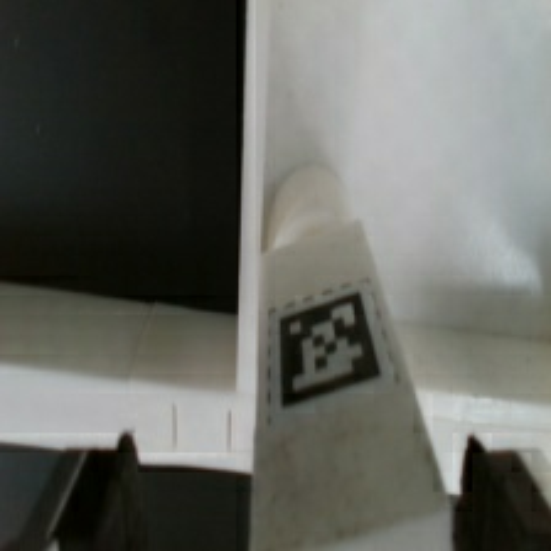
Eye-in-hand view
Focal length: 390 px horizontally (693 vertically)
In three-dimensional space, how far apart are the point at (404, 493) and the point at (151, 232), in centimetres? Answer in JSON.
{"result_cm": 11.8}

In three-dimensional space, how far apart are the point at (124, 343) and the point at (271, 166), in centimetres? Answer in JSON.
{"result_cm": 7.0}

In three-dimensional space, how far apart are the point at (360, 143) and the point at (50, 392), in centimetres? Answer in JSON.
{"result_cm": 12.4}

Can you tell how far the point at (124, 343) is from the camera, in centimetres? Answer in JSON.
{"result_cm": 15.2}

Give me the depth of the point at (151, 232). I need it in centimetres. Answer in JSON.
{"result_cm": 15.5}

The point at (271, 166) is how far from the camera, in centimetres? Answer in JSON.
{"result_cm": 14.6}

